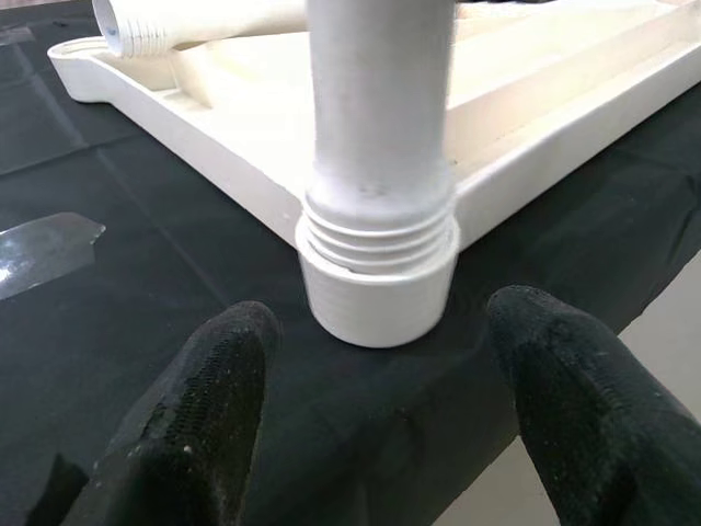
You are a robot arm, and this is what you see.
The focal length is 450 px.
Which is the closer of the two, pixel 385,161 or pixel 601,411? pixel 601,411
Can you tell how far pixel 148,282 is from the camera? Round it. roughly 22cm
In this picture, how far from the camera is pixel 582,484? Round it. roughly 6cm
How far away from the viewer does pixel 505,207 sit? Round it. roughly 22cm
Along the viewing direction, how far away is pixel 177,147? Round it. roughly 30cm
Camera distance of pixel 170,227? Round it. roughly 25cm
how far between pixel 148,282 and pixel 170,227
Round it. roughly 4cm
Tell me the distance between pixel 582,484 and pixel 385,161. Round it. roughly 9cm
